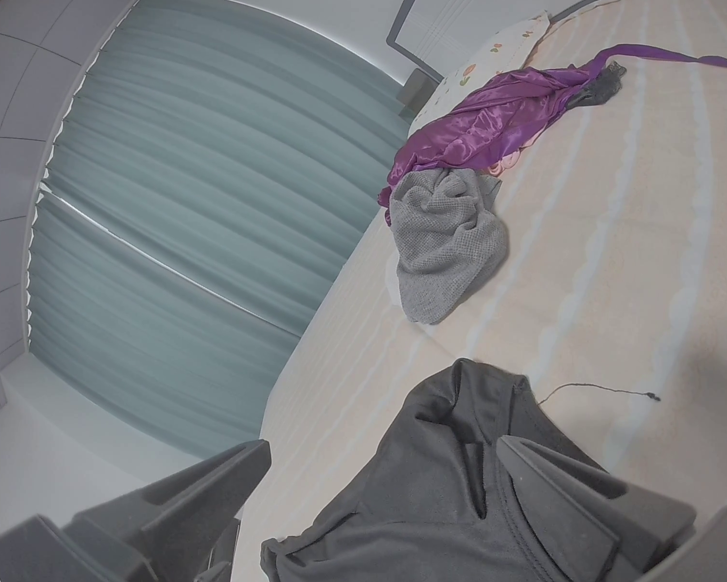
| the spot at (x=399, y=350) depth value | 34 cm |
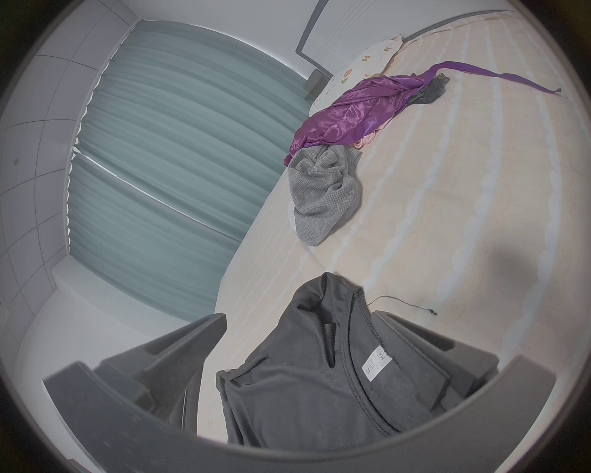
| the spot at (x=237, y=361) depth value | 37 cm |
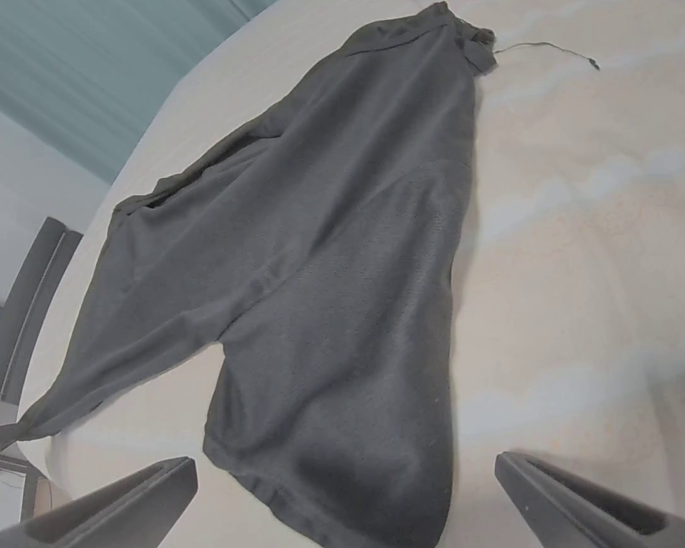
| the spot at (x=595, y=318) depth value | 10 cm |
